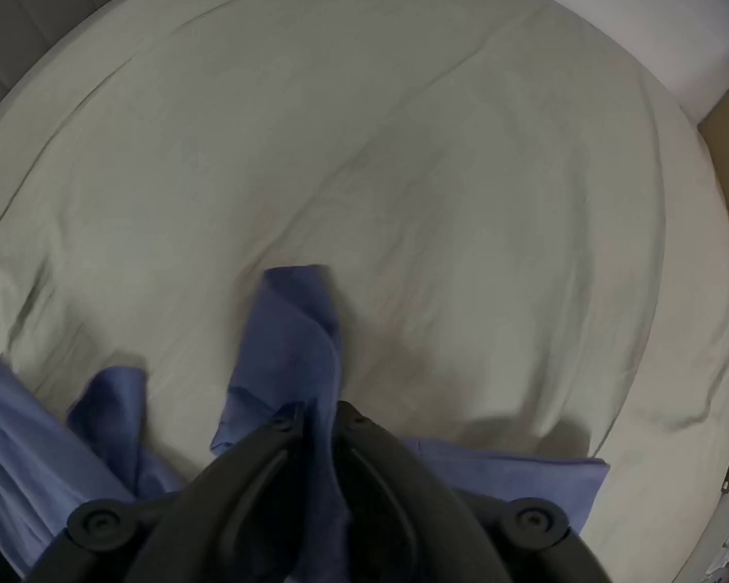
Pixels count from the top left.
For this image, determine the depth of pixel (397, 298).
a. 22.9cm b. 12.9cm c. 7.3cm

b. 12.9cm

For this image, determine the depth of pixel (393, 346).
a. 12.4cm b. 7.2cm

a. 12.4cm

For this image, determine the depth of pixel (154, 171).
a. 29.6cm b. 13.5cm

b. 13.5cm

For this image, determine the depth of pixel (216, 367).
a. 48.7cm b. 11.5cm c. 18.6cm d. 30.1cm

b. 11.5cm

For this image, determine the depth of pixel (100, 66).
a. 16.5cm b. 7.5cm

a. 16.5cm

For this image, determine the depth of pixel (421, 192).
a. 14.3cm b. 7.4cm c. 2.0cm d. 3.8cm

a. 14.3cm

